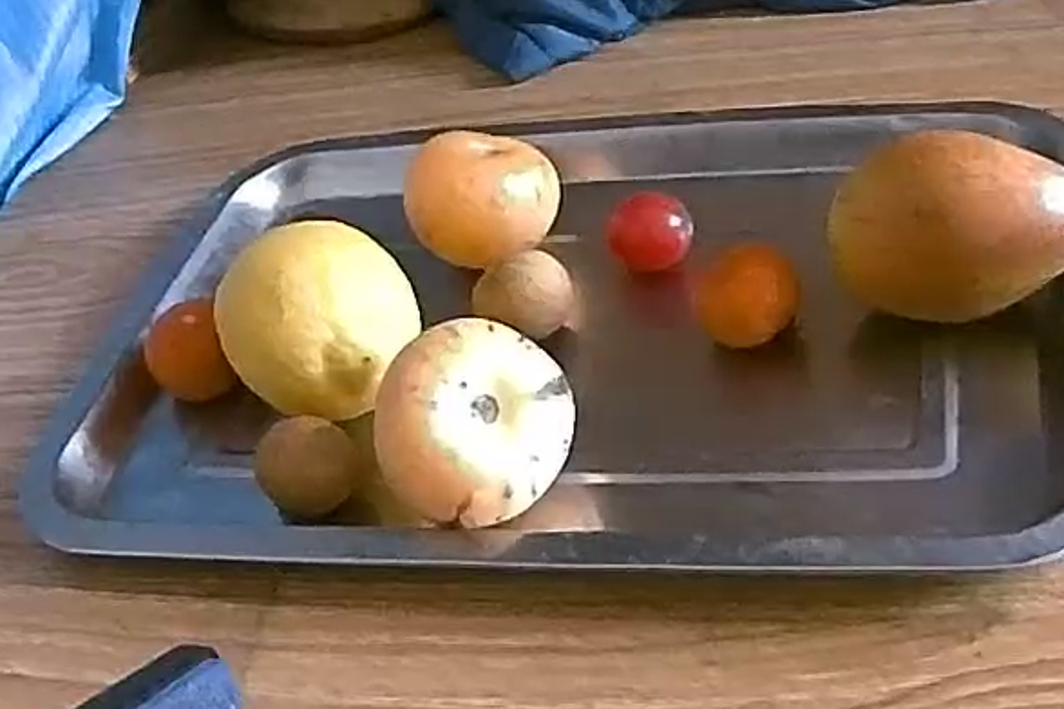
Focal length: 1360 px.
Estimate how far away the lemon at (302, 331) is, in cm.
36.5
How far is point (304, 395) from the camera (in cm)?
35.0
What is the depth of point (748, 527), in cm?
32.4
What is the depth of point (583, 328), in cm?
39.7
